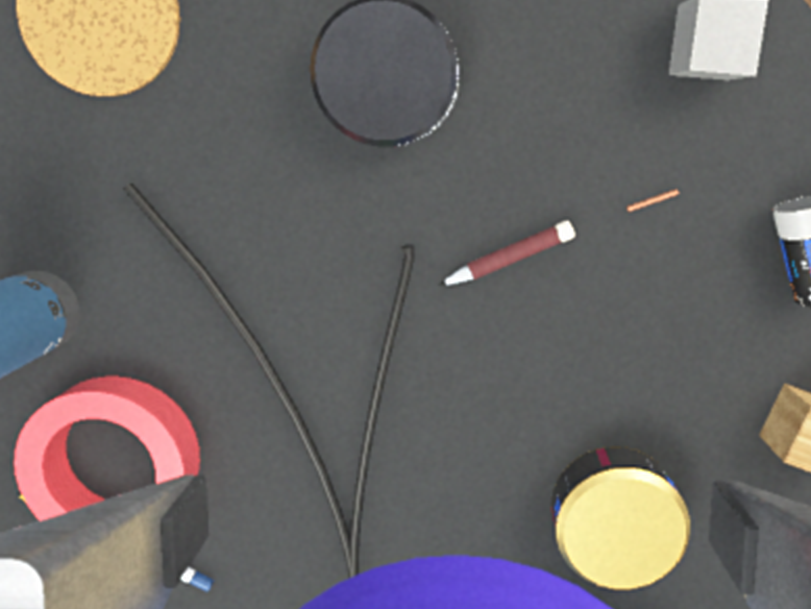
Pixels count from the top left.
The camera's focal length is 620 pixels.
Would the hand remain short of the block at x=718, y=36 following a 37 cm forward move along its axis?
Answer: No.
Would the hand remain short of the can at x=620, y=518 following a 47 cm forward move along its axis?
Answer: No.
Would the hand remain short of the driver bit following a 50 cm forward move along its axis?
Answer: No.
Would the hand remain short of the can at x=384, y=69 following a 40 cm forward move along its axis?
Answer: No.
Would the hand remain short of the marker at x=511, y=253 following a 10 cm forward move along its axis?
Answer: Yes.
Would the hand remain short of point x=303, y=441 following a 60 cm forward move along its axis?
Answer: No.
